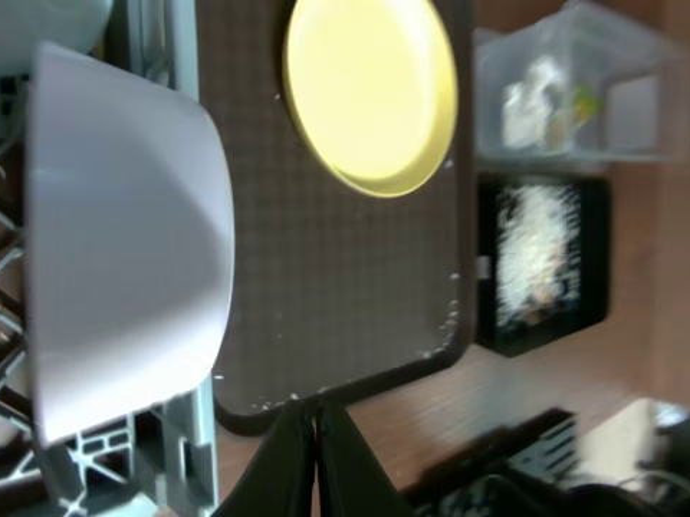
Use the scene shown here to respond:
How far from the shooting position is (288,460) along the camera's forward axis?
0.07 metres

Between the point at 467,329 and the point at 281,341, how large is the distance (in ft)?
0.72

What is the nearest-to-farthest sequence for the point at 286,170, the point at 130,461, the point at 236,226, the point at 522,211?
the point at 130,461, the point at 236,226, the point at 286,170, the point at 522,211

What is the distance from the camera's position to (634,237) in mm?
798

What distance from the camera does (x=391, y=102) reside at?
1.317 ft

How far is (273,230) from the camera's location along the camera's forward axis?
0.33 m

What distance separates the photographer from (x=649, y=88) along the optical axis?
625 millimetres

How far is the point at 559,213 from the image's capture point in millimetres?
614

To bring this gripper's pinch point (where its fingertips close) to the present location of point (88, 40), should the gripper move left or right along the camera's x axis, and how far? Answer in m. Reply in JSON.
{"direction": "left", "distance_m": 0.099}

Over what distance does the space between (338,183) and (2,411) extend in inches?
10.42

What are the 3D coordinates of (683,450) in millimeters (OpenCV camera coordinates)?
(2164, 1233, 3148)

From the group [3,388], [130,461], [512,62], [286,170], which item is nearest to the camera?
[3,388]

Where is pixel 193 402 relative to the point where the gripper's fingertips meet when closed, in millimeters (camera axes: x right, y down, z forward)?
(-59, 30, 106)

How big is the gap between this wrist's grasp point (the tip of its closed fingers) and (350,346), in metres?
0.30

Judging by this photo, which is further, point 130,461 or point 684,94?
point 684,94

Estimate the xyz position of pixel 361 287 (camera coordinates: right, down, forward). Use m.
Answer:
(0.013, 0.025, 0.392)

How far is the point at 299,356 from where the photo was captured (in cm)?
35.5

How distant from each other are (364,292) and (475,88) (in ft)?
0.78

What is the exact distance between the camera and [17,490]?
232mm

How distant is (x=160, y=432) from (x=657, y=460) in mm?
3880

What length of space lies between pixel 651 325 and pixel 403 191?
0.71 m

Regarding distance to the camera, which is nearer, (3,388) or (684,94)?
(3,388)

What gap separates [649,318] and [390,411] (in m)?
0.66

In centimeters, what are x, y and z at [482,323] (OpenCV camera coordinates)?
(13.6, 6.6, 48.0)

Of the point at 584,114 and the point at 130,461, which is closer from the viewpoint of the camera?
the point at 130,461

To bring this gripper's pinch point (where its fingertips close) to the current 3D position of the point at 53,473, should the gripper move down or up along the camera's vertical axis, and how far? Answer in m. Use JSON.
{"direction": "down", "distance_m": 0.075}

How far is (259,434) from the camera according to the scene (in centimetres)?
32.9
